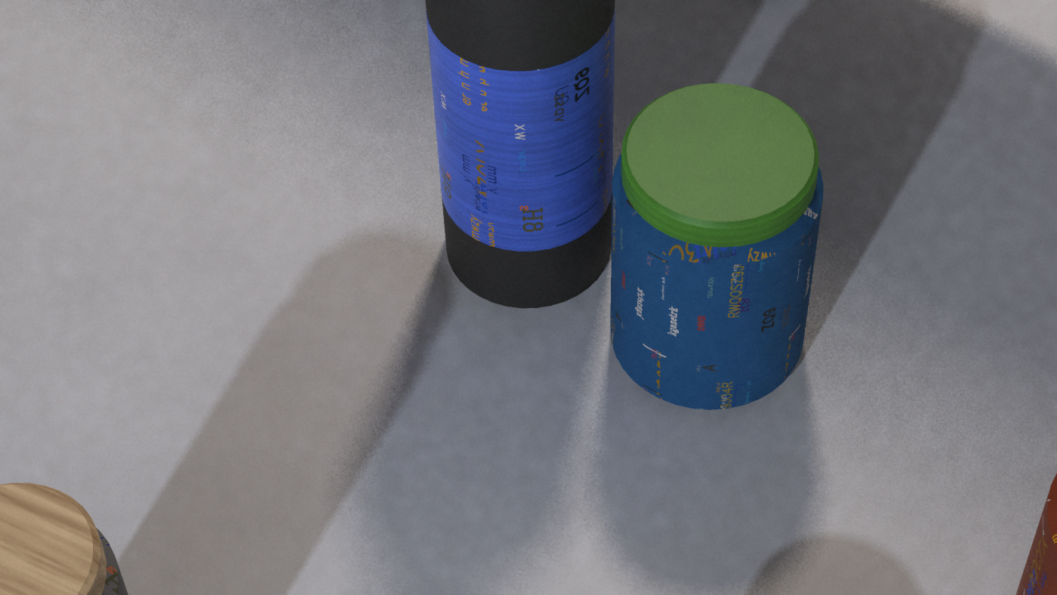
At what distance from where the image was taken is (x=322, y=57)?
1021 mm

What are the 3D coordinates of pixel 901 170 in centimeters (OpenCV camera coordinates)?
(17.6, -6.0, 96.6)

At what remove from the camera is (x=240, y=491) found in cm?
86.2

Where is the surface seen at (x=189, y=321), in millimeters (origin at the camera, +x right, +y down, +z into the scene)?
(-152, 11, 919)

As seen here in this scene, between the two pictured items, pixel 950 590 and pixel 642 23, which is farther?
pixel 642 23

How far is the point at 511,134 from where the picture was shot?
831 millimetres

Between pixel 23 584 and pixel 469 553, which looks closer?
pixel 23 584

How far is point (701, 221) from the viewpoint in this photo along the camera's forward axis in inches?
31.02

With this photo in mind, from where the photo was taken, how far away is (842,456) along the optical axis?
866mm

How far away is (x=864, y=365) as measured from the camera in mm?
896

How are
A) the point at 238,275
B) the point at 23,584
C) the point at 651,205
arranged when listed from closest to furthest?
the point at 23,584 → the point at 651,205 → the point at 238,275

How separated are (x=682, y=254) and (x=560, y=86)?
83 mm

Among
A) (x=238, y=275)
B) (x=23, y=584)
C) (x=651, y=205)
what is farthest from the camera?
(x=238, y=275)

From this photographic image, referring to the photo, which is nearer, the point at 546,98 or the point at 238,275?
the point at 546,98

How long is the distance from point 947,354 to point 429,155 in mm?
261

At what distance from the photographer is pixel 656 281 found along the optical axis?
2.692 ft

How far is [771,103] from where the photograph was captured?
0.825m

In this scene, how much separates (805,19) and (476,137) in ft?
0.854

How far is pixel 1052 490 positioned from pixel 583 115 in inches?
9.68

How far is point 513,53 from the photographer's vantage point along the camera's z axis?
0.795m

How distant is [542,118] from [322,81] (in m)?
0.218

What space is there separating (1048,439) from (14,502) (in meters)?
0.433

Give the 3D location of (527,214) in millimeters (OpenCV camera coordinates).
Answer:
(0, -35, 869)
